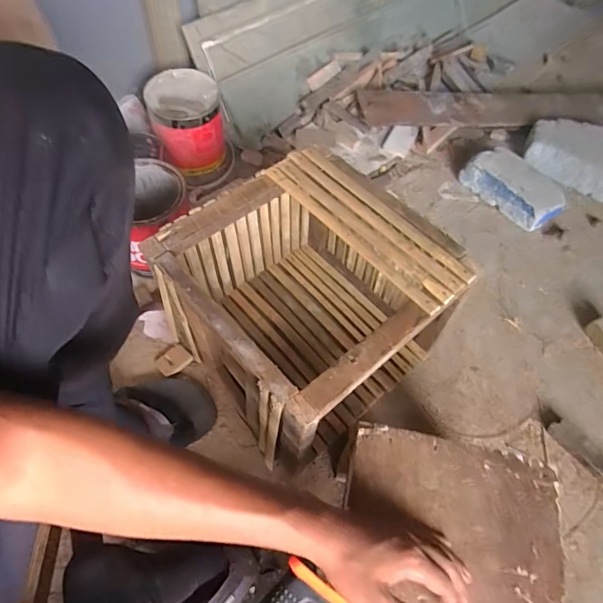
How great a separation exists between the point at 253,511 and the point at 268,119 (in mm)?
912

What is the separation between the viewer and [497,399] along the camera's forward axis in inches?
29.33

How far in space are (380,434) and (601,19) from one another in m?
1.784

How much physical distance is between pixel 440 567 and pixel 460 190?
0.843 metres

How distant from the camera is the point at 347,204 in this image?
0.612m

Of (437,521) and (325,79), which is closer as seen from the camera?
(437,521)

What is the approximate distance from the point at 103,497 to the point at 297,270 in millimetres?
585

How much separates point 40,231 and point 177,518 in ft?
0.747

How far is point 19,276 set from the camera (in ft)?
0.969

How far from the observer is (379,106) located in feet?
3.536

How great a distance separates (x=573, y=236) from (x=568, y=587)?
673 millimetres

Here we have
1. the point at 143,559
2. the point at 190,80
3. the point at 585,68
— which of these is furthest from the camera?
the point at 585,68

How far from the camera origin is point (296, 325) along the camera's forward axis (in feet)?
2.556

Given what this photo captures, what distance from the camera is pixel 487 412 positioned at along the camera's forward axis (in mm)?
733

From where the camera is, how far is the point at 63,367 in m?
0.430

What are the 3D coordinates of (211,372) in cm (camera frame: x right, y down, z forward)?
(-15.3, 12.1, 73.3)

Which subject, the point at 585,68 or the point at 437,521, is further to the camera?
the point at 585,68

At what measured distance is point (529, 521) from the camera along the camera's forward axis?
0.452m

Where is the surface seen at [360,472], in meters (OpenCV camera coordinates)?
(0.063, 0.184, 0.467)

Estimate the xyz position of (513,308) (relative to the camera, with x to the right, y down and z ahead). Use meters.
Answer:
(0.415, 0.013, 0.850)

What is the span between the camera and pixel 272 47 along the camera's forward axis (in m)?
1.020

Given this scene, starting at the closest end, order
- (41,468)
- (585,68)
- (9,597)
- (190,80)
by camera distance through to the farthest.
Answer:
(41,468) < (9,597) < (190,80) < (585,68)

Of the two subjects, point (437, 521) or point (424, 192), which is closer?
point (437, 521)
